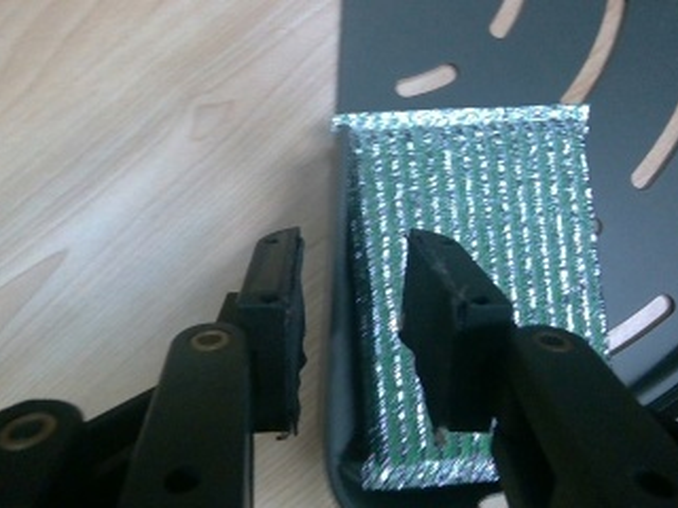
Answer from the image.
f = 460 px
Prompt: the depth at pixel <104, 291>? Use a full sentence.
Response: Relative to the camera, pixel <104, 291> sits at a depth of 6.5 inches.

Prompt: nearer the camera? pixel <246, 168> or pixel <232, 377>
Use a full sentence.
Response: Of pixel <246, 168> and pixel <232, 377>, the camera is closer to pixel <232, 377>.

Prompt: Report the point-to-point distance between pixel <477, 356> and pixel <547, 252>. Use a full sentence.
Response: The real-world distance between pixel <477, 356> and pixel <547, 252> is approximately 3.4 inches.

